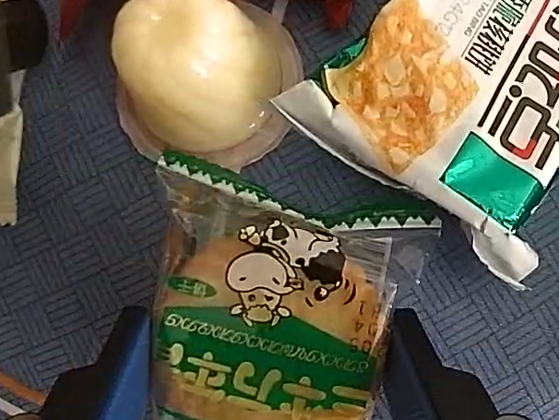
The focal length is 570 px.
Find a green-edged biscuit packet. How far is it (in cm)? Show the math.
Position in the image: (275, 301)
Edge pixels: (155, 323), (380, 367)
Size in the image = √((380 − 155)² + (367 − 323)²) = 229 px
Real size ≈ 4.4 cm
Distance from the camera = focal length × real size / size in the image = 570 × 4.4 / 229 = 11.0 cm
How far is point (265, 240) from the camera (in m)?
0.11
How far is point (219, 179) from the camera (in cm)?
11.1
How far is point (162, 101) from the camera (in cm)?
11.3
